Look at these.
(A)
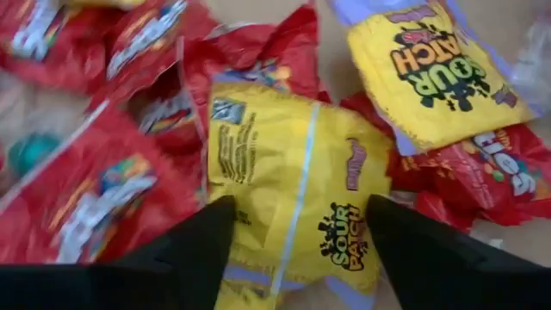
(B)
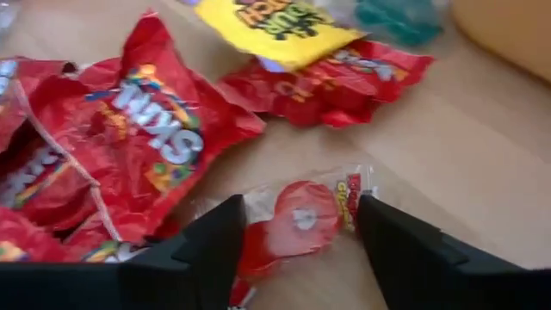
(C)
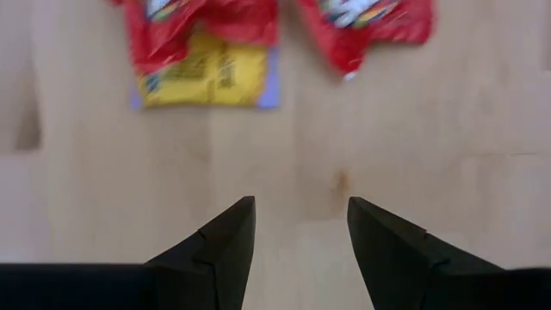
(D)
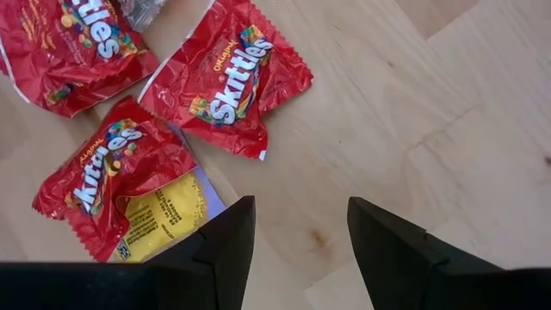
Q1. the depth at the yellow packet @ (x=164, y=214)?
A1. 15.8 cm

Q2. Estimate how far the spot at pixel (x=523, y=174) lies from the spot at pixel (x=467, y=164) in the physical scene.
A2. 2.9 cm

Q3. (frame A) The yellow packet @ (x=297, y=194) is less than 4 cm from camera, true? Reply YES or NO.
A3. NO

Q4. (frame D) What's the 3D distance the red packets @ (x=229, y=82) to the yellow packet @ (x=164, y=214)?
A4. 8.3 cm

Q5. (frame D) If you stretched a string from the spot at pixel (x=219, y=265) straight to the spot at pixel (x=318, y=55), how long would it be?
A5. 13.6 cm

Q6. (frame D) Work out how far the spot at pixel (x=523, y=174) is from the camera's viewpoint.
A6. 14.9 cm

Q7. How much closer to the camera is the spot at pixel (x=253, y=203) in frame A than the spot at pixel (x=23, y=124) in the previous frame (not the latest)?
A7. 5.8 cm

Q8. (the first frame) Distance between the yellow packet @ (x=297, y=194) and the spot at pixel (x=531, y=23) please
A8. 13.3 cm

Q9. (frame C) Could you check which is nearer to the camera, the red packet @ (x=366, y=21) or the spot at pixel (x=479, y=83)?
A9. The red packet @ (x=366, y=21)

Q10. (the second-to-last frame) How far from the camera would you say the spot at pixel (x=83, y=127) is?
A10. 15.1 cm

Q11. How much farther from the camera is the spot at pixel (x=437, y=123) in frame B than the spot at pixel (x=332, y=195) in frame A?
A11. 2.1 cm

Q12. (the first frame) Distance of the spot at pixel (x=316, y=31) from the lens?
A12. 10.8 cm

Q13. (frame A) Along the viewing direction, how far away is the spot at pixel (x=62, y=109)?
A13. 14.9 cm

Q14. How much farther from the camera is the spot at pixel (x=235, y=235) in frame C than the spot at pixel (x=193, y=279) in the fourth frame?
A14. 2.5 cm

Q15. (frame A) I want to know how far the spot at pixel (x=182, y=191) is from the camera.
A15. 9.7 cm

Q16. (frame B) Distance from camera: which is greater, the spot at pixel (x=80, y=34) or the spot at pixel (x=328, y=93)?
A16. The spot at pixel (x=80, y=34)

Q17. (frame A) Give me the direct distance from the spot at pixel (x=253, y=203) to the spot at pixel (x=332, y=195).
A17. 2.7 cm

